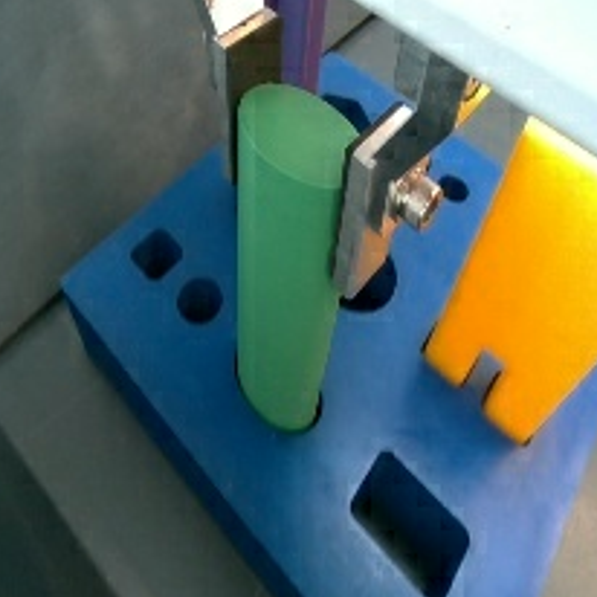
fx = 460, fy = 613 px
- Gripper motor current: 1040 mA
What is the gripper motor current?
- The gripper motor current is 1040 mA.
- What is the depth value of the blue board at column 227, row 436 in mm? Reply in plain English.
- Its depth is about 195mm.
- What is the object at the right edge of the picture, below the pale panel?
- A yellow-orange block with a notch
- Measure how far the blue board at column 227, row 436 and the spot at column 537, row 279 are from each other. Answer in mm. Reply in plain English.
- I get 128mm.
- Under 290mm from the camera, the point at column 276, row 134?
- Yes.
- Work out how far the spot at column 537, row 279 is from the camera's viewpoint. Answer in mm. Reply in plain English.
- The depth is 162mm.
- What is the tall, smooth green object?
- A green oval peg
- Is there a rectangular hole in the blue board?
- Yes, there is
